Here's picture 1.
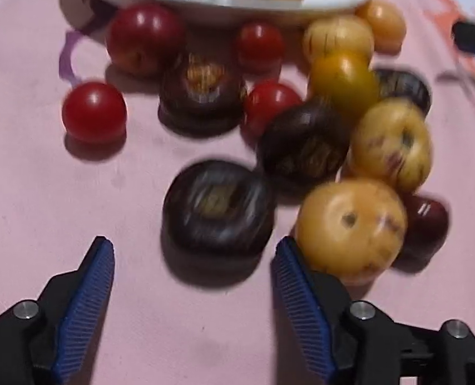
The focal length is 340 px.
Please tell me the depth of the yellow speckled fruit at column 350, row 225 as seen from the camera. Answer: ~0.108 m
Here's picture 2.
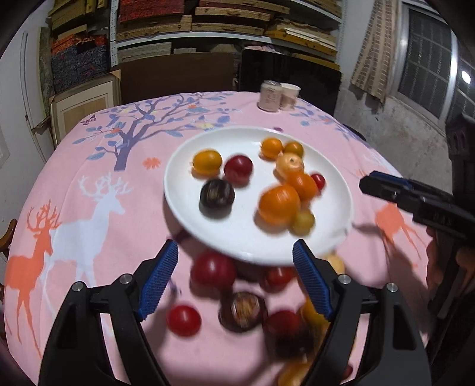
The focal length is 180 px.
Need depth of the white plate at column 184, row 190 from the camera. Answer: ~0.220 m
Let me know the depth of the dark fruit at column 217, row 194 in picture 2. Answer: ~0.201 m
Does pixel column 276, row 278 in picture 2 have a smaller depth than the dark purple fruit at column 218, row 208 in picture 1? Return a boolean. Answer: false
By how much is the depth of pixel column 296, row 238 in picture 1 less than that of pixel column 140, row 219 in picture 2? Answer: 0.081 m
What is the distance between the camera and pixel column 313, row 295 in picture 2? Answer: ~0.075 m
